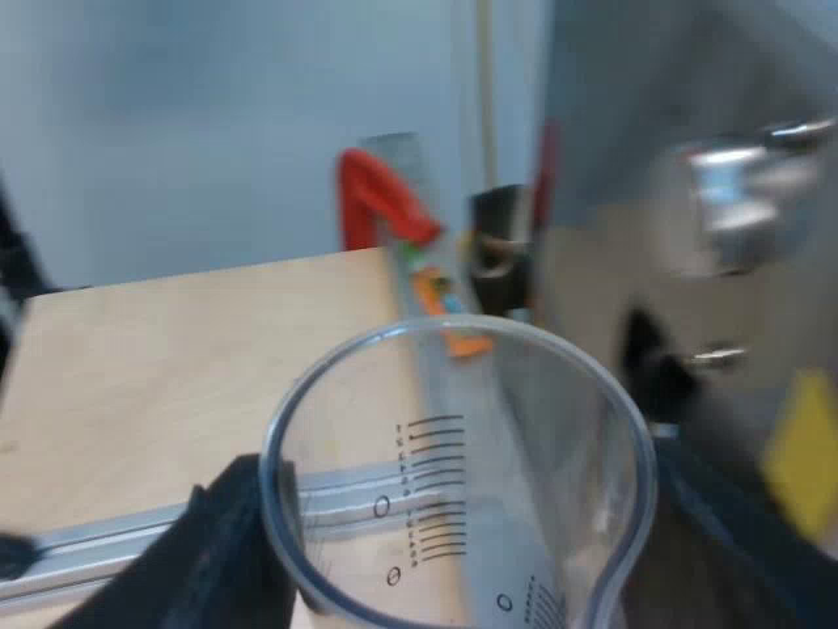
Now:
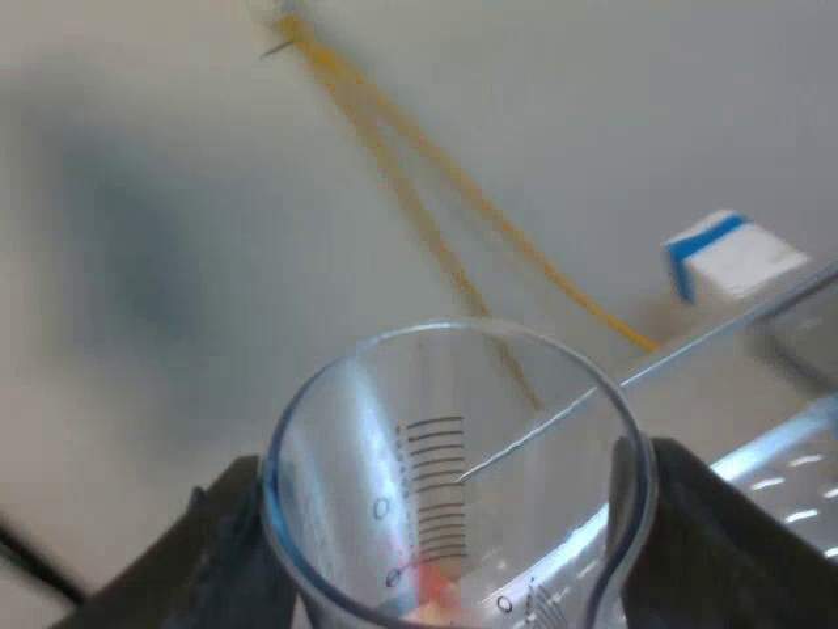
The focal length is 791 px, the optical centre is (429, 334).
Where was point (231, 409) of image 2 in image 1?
[172, 90]
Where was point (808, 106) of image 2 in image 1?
[834, 4]
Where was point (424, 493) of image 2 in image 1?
moved
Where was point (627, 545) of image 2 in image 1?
on the gripper
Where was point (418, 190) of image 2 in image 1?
out of view
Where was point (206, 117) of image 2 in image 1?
out of view
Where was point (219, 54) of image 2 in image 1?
out of view
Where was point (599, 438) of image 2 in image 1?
moved
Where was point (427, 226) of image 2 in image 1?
out of view
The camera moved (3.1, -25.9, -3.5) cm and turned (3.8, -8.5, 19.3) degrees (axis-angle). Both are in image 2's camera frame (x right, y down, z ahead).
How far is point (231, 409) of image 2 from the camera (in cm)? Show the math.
Same point in image 1: (172, 90)
Lens distortion: small
Corrected for the turn = (172, 90) rotated by (-3.8, 8.5, -19.3) degrees = (244, 228)
Parallax in y = 228 - 409 = -181 px
Pixels from centre = 228 - 334 = -106 px
Depth = (focal length * move down - pixels from centre * move ahead) / parallax = (791 * (-25.9) - (-106) * (-3.5)) / (-181) = (-20486.9 - 371) / (-181) = -20857.9 / (-181) = 115.2 cm
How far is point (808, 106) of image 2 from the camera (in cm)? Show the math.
Same point in image 1: (834, 4)
Lens distortion: small
Corrected for the turn = (834, 4) rotated by (-3.8, 8.5, -19.3) degrees = (842, -99)
Parallax in y = -99 - 106 = -205 px
Pixels from centre = -99 - 334 = -433 px
Depth = (focal length * move down - pixels from centre * move ahead) / parallax = (791 * (-25.9) - (-433) * (-3.5)) / (-205) = (-20486.9 - 1515.5) / (-205) = -22002.4 / (-205) = 107.3 cm
